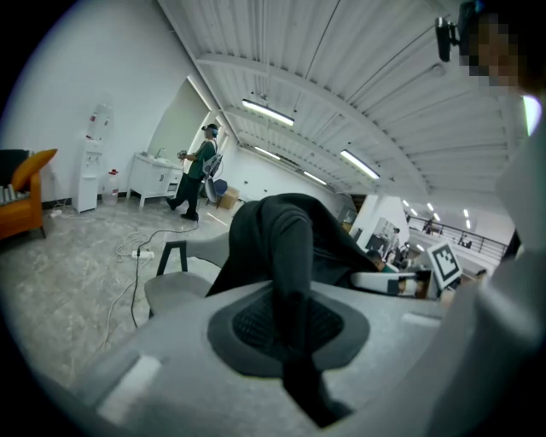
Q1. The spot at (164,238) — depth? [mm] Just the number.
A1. 1294

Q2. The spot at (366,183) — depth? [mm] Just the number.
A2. 3643

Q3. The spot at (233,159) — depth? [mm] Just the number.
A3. 4925

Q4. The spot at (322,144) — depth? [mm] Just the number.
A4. 3139

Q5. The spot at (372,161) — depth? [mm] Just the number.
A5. 2638

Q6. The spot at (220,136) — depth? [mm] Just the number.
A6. 3868

